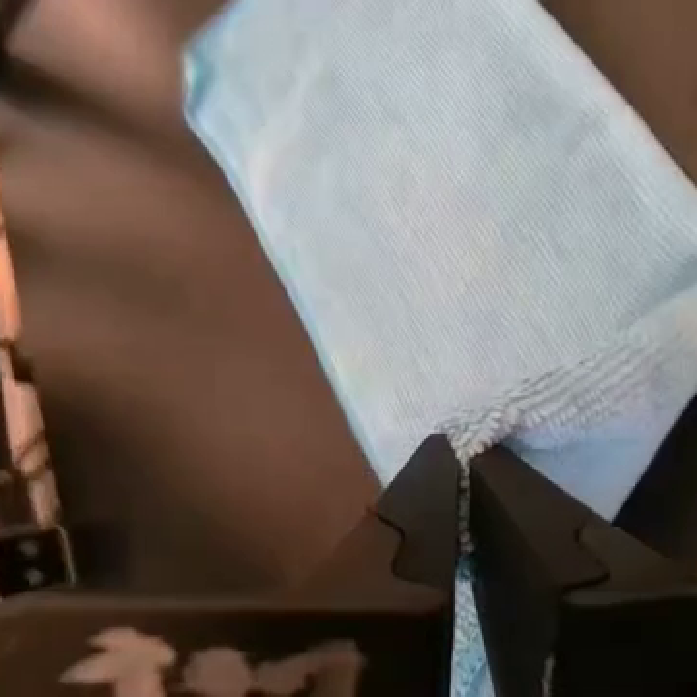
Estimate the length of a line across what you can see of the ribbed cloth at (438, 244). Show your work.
Real span ≈ 14.8 cm
Endpoints: (317, 356), (611, 86)
Span in pixels = √((611 - 317)² + (356 - 86)²) = 399 px
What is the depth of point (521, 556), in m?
0.068
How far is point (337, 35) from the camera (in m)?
0.269
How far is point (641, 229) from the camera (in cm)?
18.4
